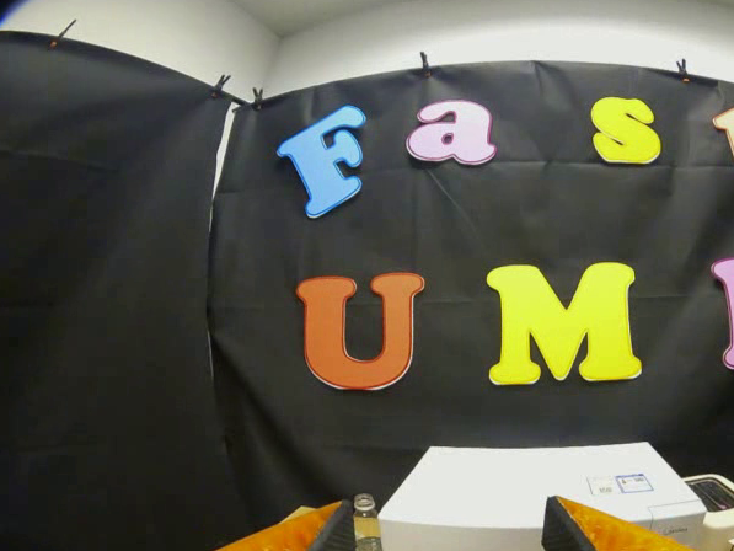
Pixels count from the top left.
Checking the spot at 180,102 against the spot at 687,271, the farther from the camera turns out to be the spot at 180,102.
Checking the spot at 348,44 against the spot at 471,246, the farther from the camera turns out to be the spot at 348,44.
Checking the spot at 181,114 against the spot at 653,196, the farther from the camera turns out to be the spot at 181,114.
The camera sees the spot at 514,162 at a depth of thirty-four inches.
